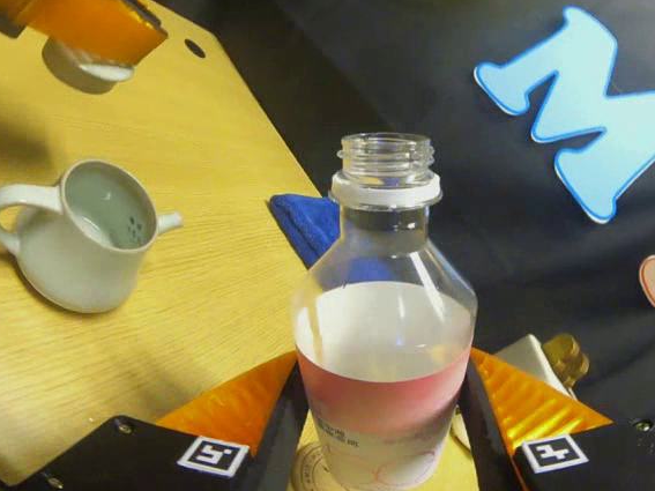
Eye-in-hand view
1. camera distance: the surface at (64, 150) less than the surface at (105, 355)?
nope
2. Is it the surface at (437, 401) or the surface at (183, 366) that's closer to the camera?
the surface at (437, 401)
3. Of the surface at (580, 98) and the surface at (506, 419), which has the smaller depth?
the surface at (506, 419)
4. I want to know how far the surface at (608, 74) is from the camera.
40.9 cm
